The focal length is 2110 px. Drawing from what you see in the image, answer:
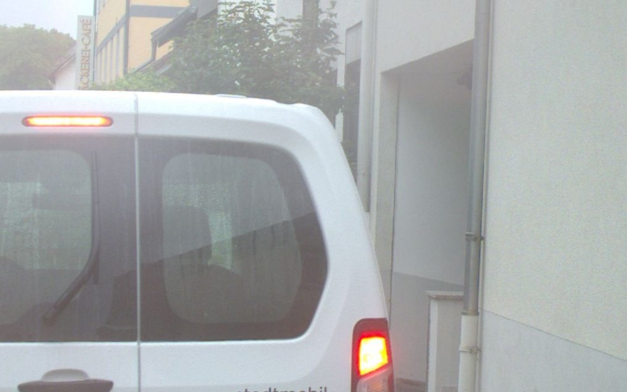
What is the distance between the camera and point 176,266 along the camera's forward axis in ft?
18.3

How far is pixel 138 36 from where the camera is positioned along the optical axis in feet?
198

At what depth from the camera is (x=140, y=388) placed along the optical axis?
17.9 ft

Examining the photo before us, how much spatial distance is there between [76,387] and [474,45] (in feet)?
33.6

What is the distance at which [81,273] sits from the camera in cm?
549

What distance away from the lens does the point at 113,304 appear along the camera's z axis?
553cm

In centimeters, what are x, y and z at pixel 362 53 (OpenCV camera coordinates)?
(52, -150, 2250)

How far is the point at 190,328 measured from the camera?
5.55 meters

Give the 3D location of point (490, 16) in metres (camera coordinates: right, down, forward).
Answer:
(1.24, -1.25, 14.85)

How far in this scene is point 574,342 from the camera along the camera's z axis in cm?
1158

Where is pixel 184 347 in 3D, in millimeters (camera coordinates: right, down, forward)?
(-338, 393, 5521)

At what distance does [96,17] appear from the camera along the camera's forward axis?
7310 cm

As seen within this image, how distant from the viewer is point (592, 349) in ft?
36.7

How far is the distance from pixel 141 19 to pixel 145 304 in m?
54.9

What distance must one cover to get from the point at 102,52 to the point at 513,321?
60.9 m

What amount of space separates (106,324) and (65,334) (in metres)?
0.11

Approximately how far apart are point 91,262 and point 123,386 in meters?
0.33

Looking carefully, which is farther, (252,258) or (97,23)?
(97,23)

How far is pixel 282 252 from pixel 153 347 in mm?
428
